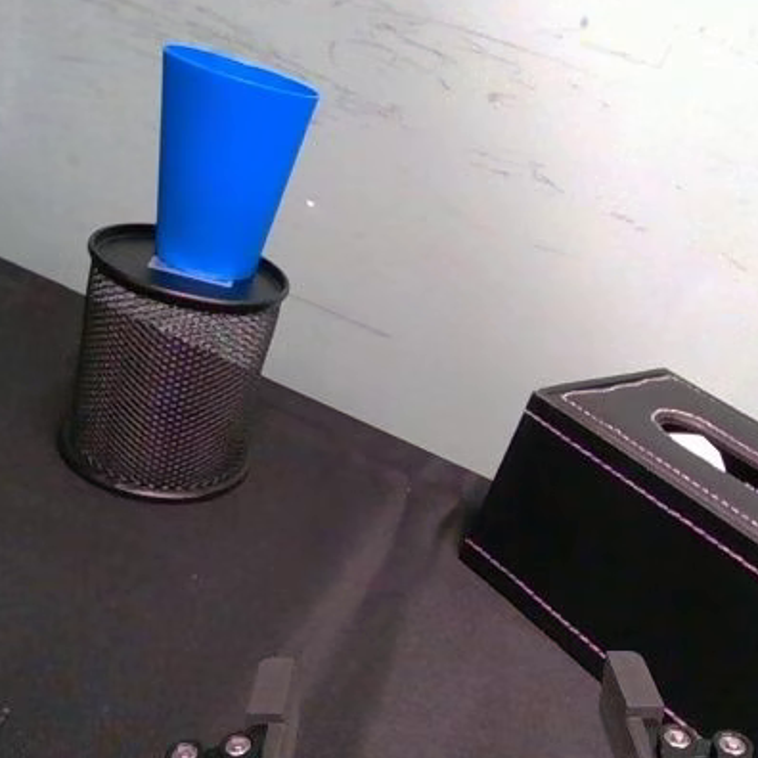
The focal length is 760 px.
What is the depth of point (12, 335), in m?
0.41
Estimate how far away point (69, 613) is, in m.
0.27
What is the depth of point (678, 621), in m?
0.29
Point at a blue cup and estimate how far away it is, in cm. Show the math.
Pixel: (236, 119)
Endpoints: (161, 150), (282, 191)
Apparent span = √((282 − 161)² + (191 − 150)²) = 128 px
Real span ≈ 4.9 cm
Depth = focal length × real span ÷ apparent span = 760 × 4.9 ÷ 128 = 29.1 cm
